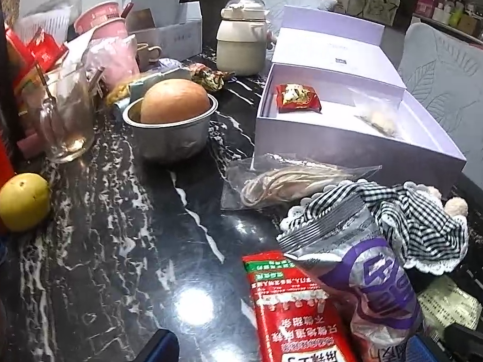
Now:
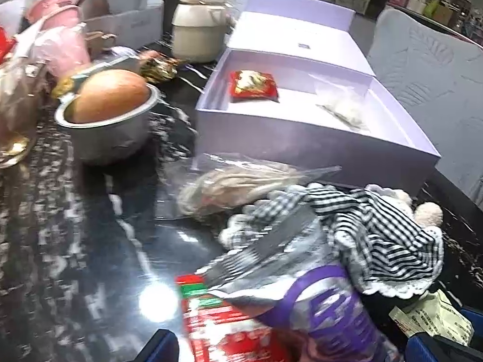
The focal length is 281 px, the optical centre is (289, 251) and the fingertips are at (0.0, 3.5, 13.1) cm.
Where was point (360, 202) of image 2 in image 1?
[399, 194]
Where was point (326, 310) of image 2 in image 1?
[376, 271]
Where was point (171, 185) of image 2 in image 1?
[232, 181]
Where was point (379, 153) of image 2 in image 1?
[412, 157]
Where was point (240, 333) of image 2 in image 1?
[299, 301]
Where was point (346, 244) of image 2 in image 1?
[390, 224]
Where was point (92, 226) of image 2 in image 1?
[158, 214]
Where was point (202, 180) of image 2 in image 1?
[262, 177]
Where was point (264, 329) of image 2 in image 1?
[320, 298]
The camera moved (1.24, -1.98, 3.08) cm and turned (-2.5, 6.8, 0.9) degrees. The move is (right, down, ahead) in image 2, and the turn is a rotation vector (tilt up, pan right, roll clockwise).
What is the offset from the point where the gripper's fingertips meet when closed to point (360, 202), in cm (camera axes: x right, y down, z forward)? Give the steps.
In image 1: (399, 194)
Lens distortion: too large to triangulate
Depth ≈ 15.0 cm
Right of the camera = (x − centre x) × depth / focal length = (360 − 289) × 15.0 / 281 = 3.8 cm
Down from the camera = (y − centre y) × depth / focal length = (202 − 251) × 15.0 / 281 = -2.6 cm
From the fingertips = (right, down, depth) − fingertips = (3.8, -2.6, 15.0) − (0.0, 3.5, 13.1) = (3.8, -6.1, 1.9) cm
Would the fingertips close on that exact spot? no
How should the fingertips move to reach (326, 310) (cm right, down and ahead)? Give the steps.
In image 1: (376, 271)
Lens distortion: small
Without the rotation = (376, 271) rotated by (2.5, -6.8, -0.9) degrees = (341, 257)
Parallax in y = 257 − 310 = -53 px
Pixels from centre = 257 − 251 = 6 px
Depth = (focal length × move down − pixels from centre × move ahead) / parallax = (281 × (-1.98) − 6 × 3.08) / (-53) = (-556.38 − 18.48) / (-53) = -574.86 / (-53) = 10.8 cm
Right of the camera = (x − centre x) × depth / focal length = (326 − 289) × 10.8 / 281 = 1.4 cm
Down from the camera = (y − centre y) × depth / focal length = (310 − 251) × 10.8 / 281 = 2.3 cm
From the fingertips = (right, down, depth) − fingertips = (1.4, 2.3, 10.8) − (0.0, 3.5, 13.1) = (1.4, -1.2, -2.3) cm
Would the fingertips close on that exact spot? maybe
